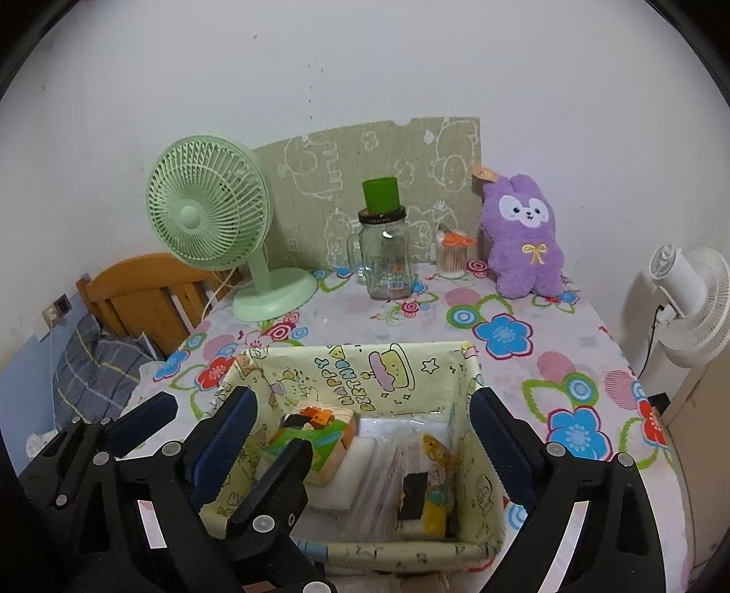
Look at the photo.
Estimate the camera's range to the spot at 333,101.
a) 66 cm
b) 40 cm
b
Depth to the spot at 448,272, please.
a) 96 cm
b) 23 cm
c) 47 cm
c
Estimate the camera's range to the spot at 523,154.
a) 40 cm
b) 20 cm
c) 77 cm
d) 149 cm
a
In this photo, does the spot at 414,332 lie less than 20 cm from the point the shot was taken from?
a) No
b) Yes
a
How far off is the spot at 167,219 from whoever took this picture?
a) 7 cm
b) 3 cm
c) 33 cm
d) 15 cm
c
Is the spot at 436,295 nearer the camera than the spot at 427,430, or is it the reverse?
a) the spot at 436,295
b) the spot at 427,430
b
